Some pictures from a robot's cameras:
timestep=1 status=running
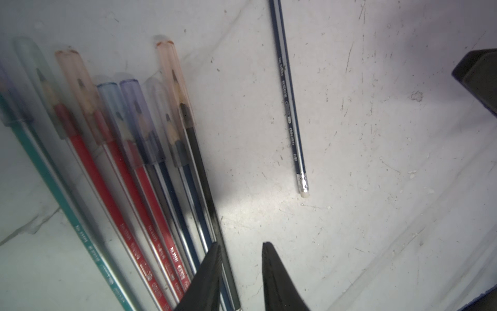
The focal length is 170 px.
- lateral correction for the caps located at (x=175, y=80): Left.
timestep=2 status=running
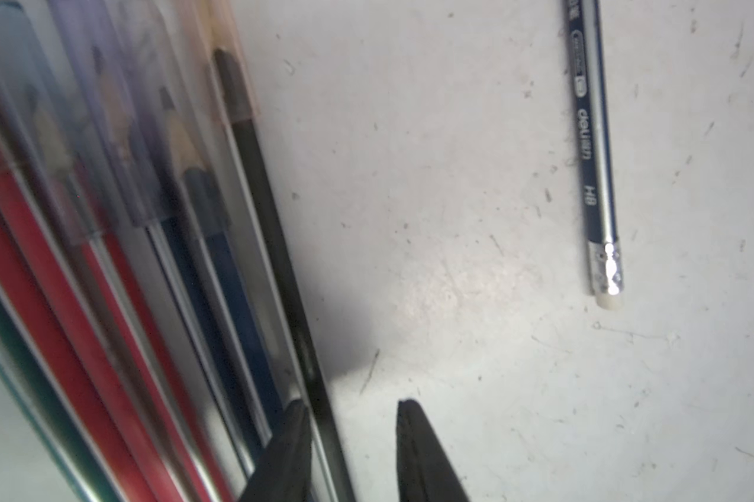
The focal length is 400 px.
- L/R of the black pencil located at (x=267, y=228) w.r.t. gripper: Left.
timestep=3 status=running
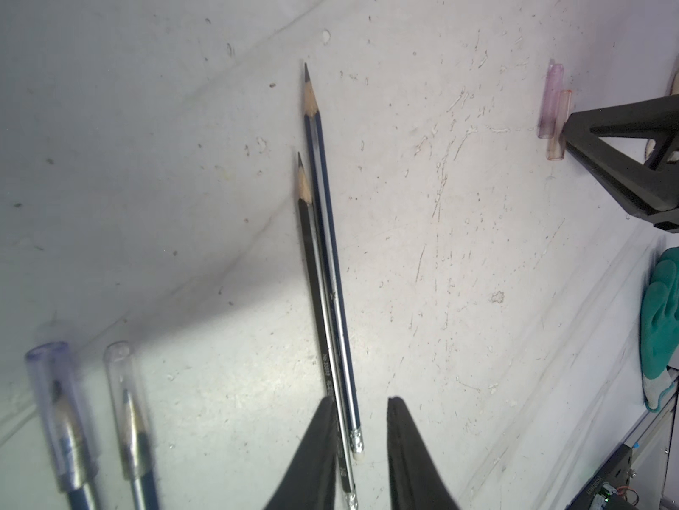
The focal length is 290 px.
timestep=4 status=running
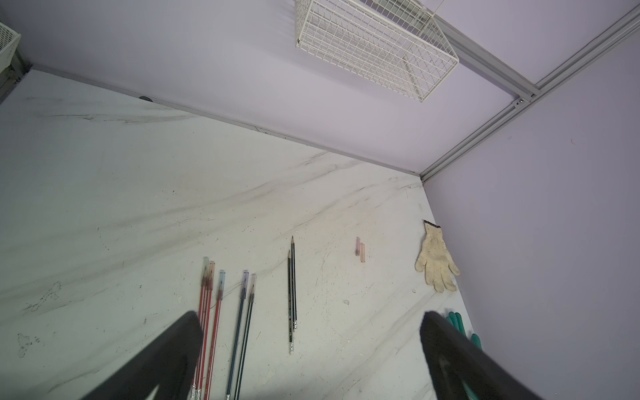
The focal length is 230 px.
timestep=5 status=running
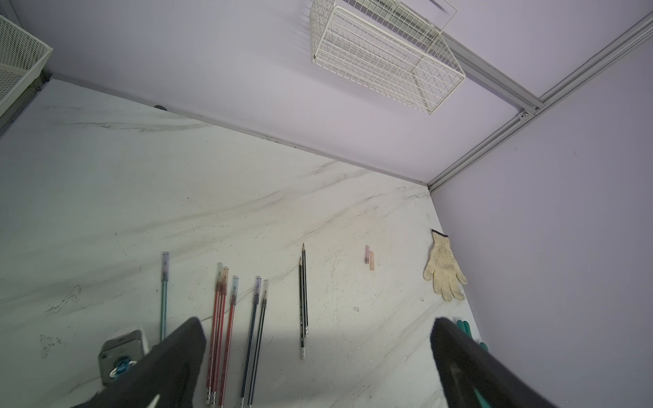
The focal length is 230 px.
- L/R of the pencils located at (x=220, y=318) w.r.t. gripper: Left.
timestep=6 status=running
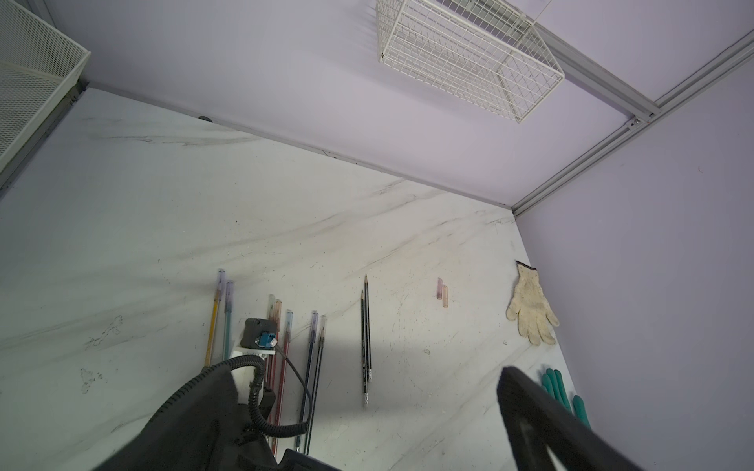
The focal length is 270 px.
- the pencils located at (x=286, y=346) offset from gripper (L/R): Left by 13.7 cm.
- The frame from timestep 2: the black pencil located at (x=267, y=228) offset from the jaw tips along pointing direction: 2.3 cm.
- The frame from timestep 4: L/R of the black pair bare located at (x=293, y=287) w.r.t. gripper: Left.
